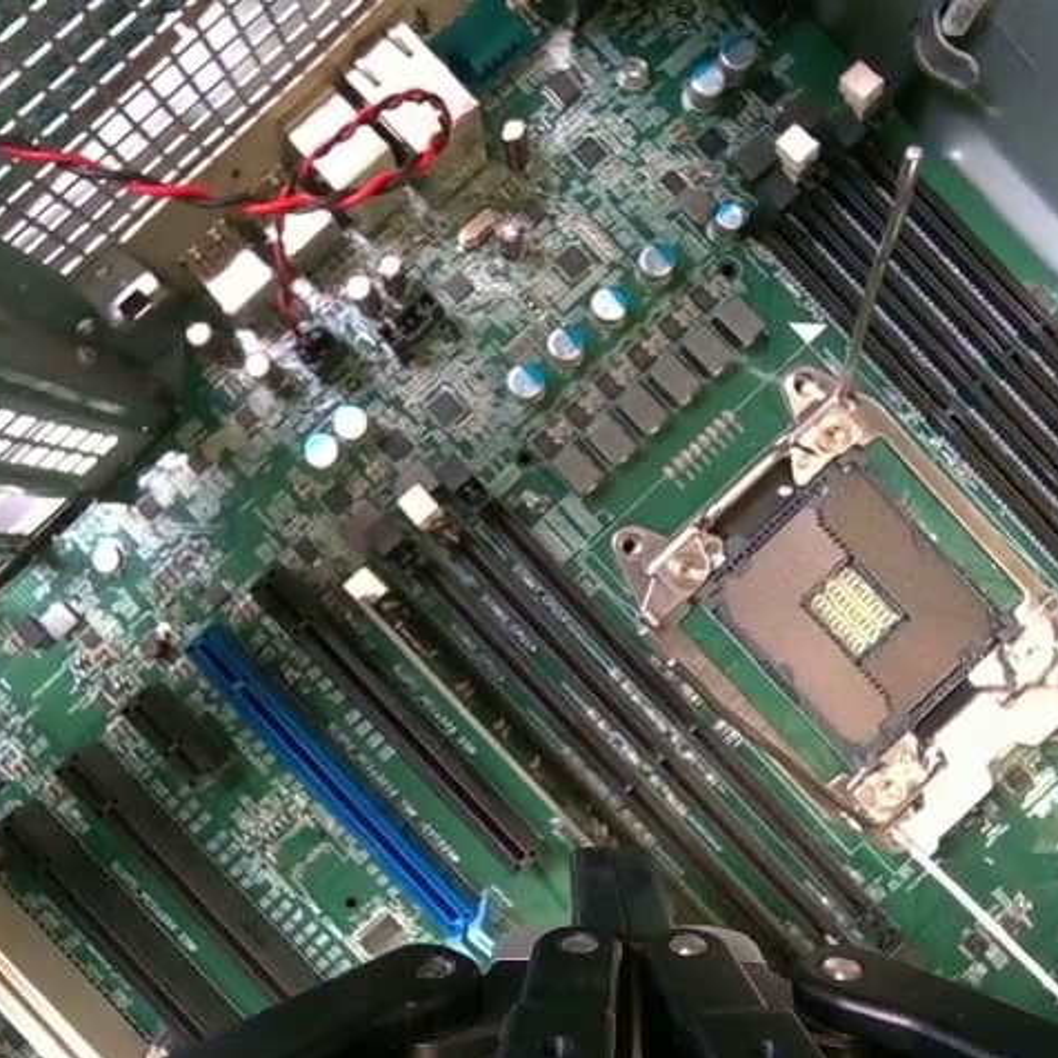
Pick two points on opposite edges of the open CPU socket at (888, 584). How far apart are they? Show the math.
Physical size ≈ 7.8 cm
Endpoints: (737, 727), (974, 505)
Apparent size = sqrt((974 - 737)^2 + (727 - 505)^2) = 325 px
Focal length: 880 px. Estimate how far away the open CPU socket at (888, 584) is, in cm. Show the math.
Distance from the camera = focal length * physical size / apparent size = 880 * 7.8 / 325 = 21.1 cm
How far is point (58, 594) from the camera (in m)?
0.21
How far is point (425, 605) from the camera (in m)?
0.21
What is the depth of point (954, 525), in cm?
20.9
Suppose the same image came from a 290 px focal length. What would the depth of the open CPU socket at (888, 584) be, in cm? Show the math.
Distance from the camera = focal length * physical size / apparent size = 290 * 7.8 / 325 = 7.0 cm
